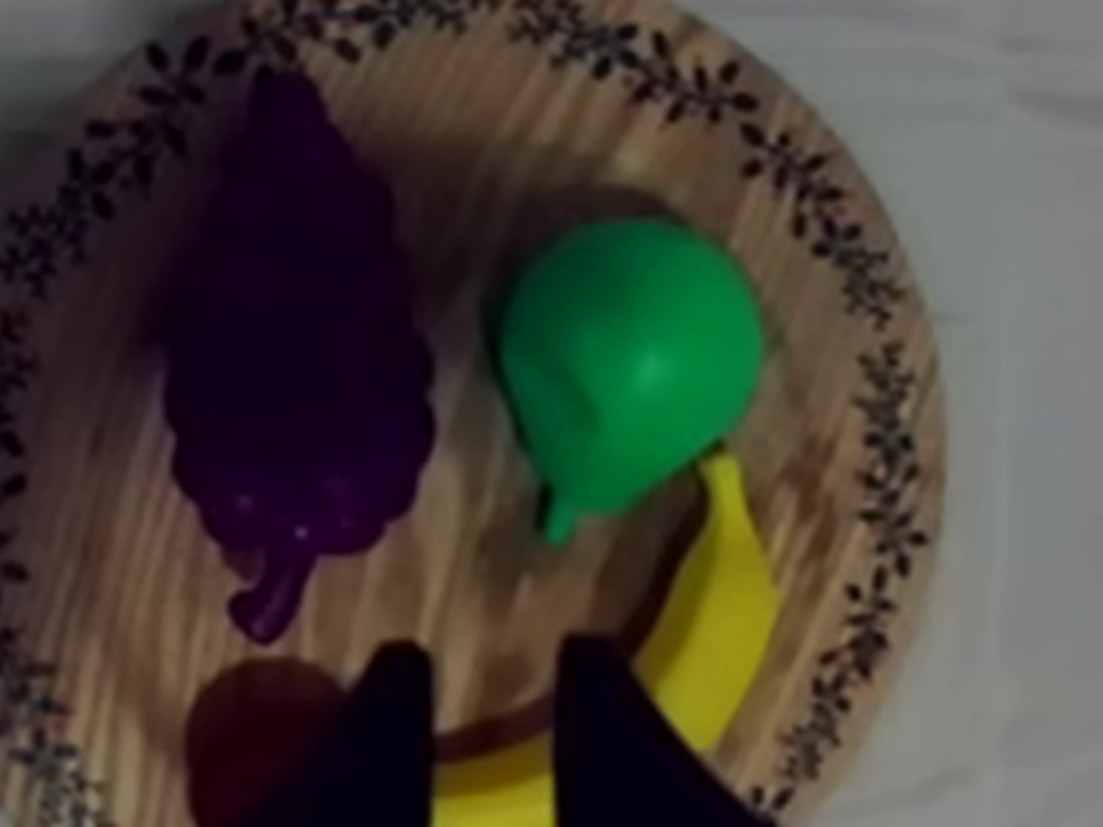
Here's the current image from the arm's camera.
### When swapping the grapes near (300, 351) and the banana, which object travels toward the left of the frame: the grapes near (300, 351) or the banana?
the banana

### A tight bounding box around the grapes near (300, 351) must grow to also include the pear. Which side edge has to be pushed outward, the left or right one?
right

